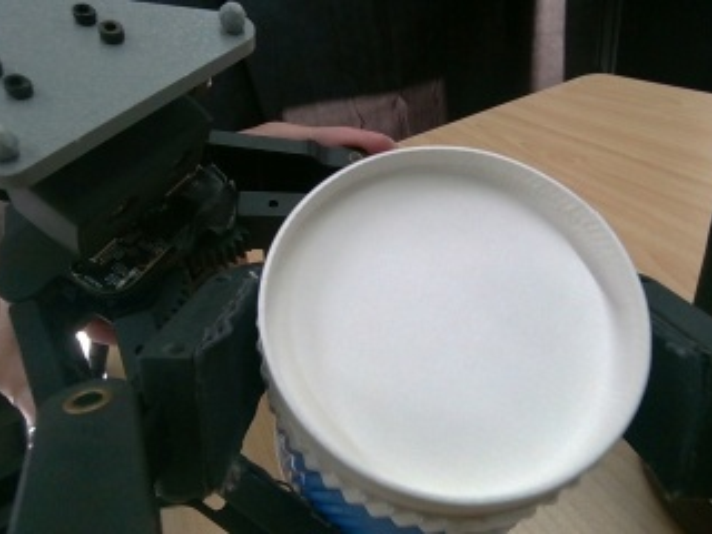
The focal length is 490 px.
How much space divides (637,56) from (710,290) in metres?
1.536

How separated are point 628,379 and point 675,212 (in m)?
0.314

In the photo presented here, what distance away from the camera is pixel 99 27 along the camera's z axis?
0.105m

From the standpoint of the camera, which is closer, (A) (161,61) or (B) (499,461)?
(B) (499,461)

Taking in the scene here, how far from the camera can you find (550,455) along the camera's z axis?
0.068 metres

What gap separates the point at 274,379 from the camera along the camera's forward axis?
70 millimetres

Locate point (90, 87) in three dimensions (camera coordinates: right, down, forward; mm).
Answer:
(-53, -36, 100)

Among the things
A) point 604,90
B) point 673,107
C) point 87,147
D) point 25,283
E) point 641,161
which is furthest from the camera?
point 604,90

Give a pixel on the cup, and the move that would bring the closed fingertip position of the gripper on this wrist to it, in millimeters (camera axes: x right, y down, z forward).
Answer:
(448, 334), offset (-1, 4, -35)

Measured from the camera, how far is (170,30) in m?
0.109

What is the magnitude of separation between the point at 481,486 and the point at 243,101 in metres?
1.233

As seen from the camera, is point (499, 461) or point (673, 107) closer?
point (499, 461)

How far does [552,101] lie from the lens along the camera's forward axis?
1.745 feet

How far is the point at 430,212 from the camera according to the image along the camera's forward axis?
8.6 cm

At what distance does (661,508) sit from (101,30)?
23.3cm

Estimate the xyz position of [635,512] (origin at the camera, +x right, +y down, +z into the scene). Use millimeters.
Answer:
(107, 94, 178)

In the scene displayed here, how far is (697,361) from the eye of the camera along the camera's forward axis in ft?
0.221

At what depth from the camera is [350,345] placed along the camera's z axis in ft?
0.248
